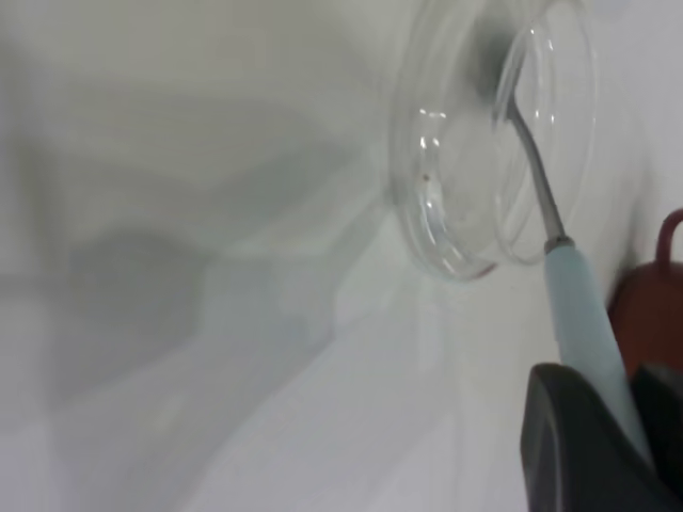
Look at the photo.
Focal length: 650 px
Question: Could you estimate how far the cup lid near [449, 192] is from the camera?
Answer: about 19.6 centimetres

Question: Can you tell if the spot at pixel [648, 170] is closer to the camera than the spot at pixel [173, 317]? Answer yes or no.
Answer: no

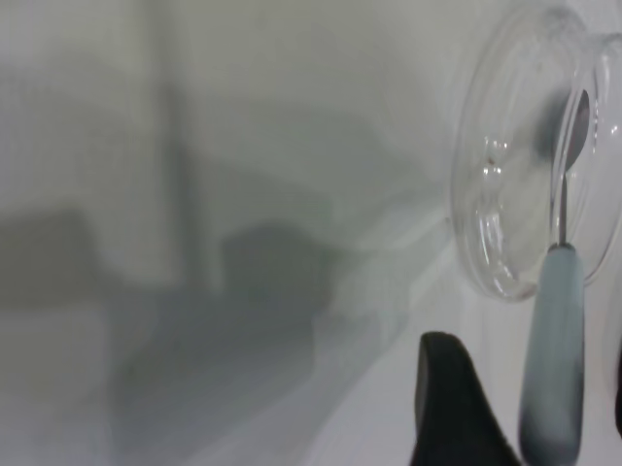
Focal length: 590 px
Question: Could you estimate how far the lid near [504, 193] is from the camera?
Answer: about 18.5 centimetres

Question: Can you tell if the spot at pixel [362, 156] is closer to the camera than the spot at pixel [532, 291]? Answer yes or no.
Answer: yes

